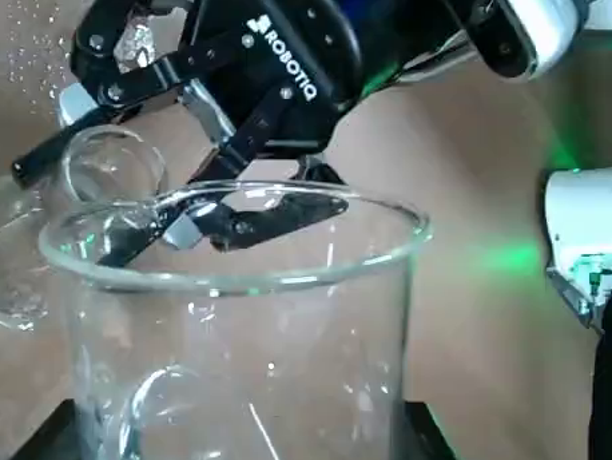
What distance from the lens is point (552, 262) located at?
0.753m

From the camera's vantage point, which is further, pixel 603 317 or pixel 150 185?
pixel 603 317

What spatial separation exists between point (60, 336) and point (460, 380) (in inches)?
16.34

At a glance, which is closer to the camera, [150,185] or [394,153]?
[150,185]

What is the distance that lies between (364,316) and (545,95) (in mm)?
810

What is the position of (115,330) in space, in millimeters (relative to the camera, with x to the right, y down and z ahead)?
(-45, 24, 120)

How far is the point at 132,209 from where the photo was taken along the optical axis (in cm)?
17.1

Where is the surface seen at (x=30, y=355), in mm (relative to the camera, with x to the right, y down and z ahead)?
(-150, 68, 272)

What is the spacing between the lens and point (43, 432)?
4.51 inches

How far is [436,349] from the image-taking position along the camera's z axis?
1.740ft

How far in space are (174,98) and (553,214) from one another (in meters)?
0.665

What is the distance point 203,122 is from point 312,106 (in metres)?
0.045

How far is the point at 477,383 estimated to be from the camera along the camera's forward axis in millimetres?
574

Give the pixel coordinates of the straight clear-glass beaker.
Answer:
(249, 355)

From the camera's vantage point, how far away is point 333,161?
0.465 meters

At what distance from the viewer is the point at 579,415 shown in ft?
2.444

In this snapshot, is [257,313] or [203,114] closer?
[257,313]

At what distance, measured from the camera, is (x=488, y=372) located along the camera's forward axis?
593 mm
